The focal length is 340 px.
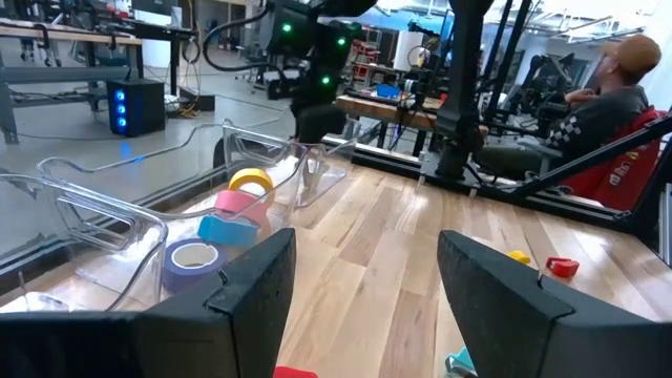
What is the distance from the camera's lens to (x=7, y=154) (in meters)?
2.522

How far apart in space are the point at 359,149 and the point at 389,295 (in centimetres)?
50.6

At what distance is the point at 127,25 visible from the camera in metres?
3.565

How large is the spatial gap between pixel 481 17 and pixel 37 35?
152.02 inches

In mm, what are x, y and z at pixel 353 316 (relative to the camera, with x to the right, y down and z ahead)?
(14, 123, 334)

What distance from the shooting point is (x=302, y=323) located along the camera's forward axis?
31.5cm

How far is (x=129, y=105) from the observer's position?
3.255 m

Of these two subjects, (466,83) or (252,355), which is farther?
(466,83)

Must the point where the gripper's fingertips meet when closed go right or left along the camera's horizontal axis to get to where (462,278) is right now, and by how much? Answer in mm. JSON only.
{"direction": "right", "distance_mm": 23}

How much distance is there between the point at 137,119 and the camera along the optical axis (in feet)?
10.976

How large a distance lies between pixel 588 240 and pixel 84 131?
3.946m

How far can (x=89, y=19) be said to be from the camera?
11.331ft

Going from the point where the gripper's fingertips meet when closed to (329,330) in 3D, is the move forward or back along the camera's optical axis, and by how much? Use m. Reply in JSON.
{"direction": "forward", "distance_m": 0.204}

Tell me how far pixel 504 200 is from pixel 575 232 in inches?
5.56

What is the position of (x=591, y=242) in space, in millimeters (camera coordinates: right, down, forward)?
(454, 90, 603)

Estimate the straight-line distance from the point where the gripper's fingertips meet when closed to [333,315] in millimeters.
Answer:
244

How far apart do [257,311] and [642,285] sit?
2.056ft

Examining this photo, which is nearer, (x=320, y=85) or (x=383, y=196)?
(x=320, y=85)

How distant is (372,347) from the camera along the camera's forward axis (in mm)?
303

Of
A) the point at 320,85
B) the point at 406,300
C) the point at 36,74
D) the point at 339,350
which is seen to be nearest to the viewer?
the point at 339,350

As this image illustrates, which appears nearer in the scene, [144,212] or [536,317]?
[536,317]

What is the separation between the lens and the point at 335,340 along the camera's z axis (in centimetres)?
30.3

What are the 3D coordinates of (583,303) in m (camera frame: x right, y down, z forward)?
(0.045, 0.021, 0.062)

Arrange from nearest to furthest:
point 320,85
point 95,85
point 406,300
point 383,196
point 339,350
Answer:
1. point 339,350
2. point 406,300
3. point 320,85
4. point 383,196
5. point 95,85

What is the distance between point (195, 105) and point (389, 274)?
4.710m

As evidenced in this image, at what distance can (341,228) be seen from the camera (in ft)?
1.628

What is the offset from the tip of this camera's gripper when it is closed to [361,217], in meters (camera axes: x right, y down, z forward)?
(0.026, 0.022, 0.426)
